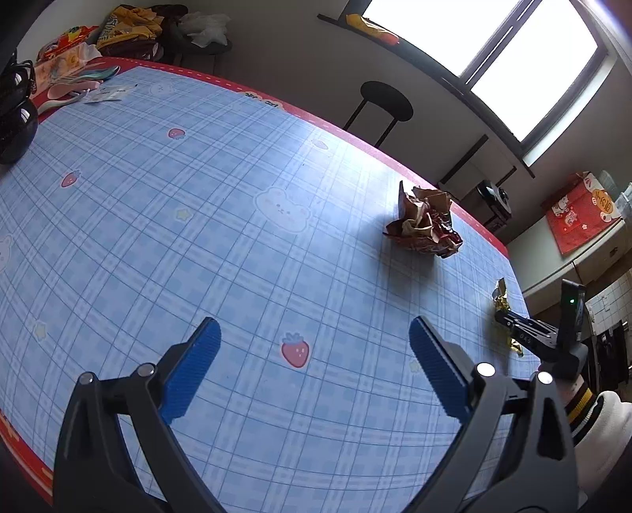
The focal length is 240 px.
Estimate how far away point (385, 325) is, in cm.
24.1
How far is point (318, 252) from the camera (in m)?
0.255
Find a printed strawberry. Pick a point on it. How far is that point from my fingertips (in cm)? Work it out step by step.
Where the fingertips would meet: at (315, 317), depth ≈ 13.1 cm
Printed strawberry: at (296, 351), depth ≈ 19.2 cm
Ahead = object depth - fingertip depth = 19.2 - 13.1 = 6.1 cm
Right of the fingertips ≈ -1.7 cm
Down from the fingertips ≈ 4.7 cm
Total distance = √(ahead² + right² + down²) = √(6.1² + (-1.7)² + 4.7²) = 7.9 cm
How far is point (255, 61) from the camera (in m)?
0.851
